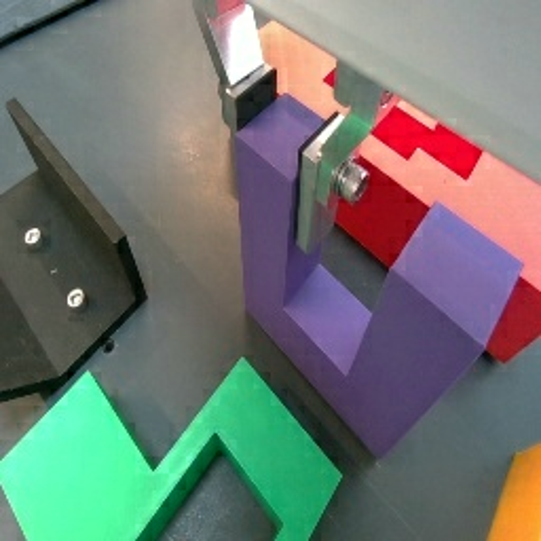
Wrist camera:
* **distance from camera to the spot at (349, 165) (millimetres):** 120
* **the spot at (432, 294) distance from the spot at (349, 165) (millimetres):** 44
* **the spot at (326, 516) camera depth (millimetres):** 163
* **more remote of the spot at (324, 206) and the spot at (432, 294):** spot at (324, 206)
* **3D dist the spot at (144, 451) to the spot at (326, 516) (millimetres):** 96
* **the spot at (328, 438) or the spot at (343, 201) in front:** spot at (328, 438)
* **distance from camera to the spot at (144, 451) (millimetres):** 171
